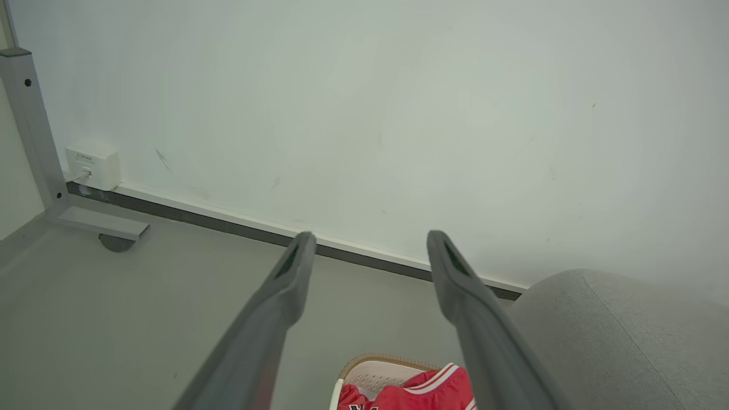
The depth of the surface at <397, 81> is 0.56 m.
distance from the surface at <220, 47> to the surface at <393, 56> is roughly 0.33 m
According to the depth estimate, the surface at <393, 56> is 0.53 m from the camera.
